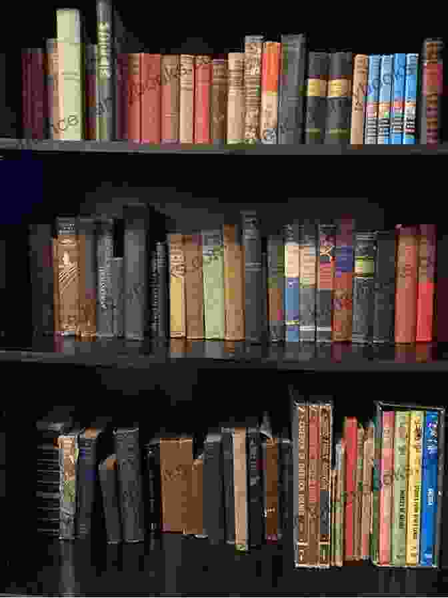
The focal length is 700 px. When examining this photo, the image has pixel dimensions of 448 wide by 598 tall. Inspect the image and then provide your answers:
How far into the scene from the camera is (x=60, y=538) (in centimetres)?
147

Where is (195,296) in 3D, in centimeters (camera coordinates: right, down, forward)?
(-6, 0, 142)

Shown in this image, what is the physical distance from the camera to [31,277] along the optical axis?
1432mm

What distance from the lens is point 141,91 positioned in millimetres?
1341

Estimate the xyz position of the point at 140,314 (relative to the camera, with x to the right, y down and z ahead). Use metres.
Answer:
(-0.17, 0.03, 1.40)

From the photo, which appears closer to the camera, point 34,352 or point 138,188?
point 34,352

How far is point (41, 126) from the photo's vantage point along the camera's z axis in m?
1.36

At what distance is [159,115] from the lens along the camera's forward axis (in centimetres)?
135

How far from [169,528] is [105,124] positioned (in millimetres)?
846

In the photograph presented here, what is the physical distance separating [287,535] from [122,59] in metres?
0.98

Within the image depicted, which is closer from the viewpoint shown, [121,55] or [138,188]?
[121,55]

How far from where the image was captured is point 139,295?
140cm

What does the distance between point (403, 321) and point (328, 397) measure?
21 centimetres

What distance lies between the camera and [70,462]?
1.43 metres

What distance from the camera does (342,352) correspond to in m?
1.33

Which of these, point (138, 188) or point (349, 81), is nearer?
point (349, 81)

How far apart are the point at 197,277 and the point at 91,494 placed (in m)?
0.50

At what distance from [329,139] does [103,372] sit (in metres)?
0.75

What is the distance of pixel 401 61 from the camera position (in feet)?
4.20

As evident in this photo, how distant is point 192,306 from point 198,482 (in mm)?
367

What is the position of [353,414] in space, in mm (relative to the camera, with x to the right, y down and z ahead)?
(301, 267, 1620)
